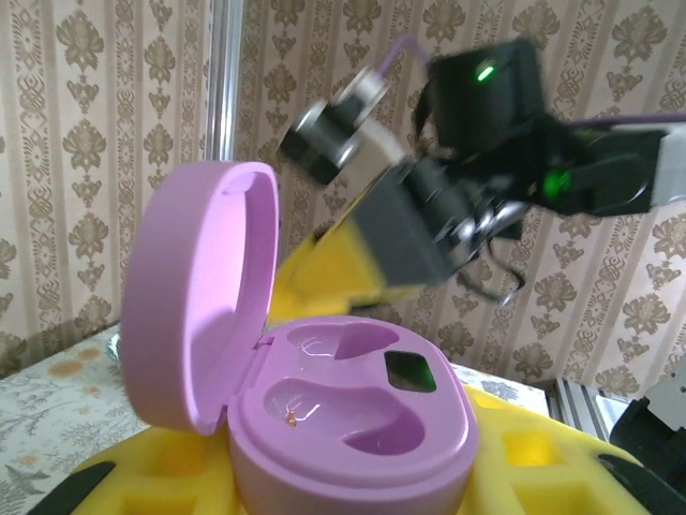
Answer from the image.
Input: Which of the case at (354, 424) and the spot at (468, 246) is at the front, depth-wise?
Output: Going with the case at (354, 424).
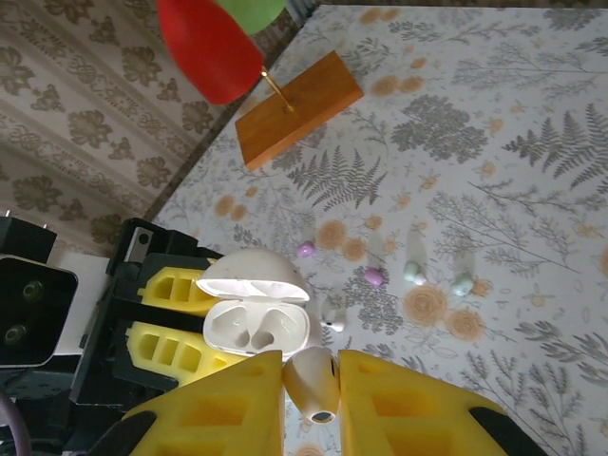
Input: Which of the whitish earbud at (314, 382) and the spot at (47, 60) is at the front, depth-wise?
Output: Going with the whitish earbud at (314, 382).
